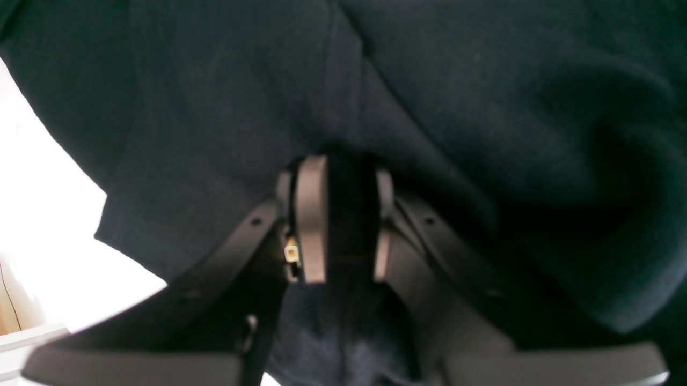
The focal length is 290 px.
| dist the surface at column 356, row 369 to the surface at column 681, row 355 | 100 mm. |
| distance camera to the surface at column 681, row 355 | 82 mm. |
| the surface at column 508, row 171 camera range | 93 mm. |
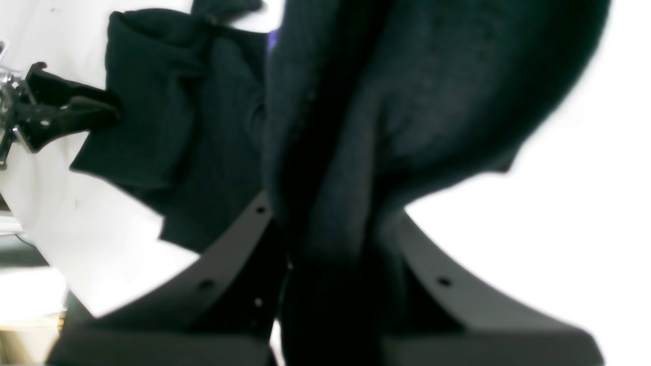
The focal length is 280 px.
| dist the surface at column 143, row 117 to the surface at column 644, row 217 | 421 mm. |
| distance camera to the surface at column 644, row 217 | 149 mm. |
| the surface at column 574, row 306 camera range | 157 mm. |
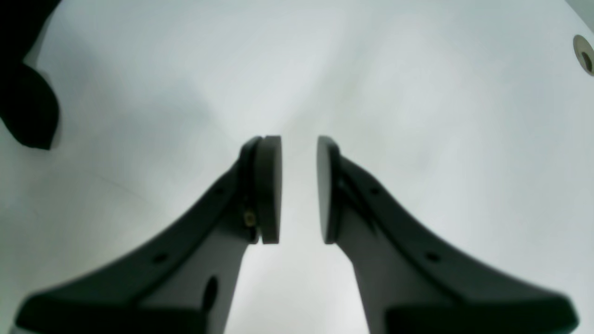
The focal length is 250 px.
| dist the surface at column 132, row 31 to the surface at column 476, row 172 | 411 mm. |
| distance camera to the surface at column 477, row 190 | 303 mm. |
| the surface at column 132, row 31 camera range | 253 mm. |
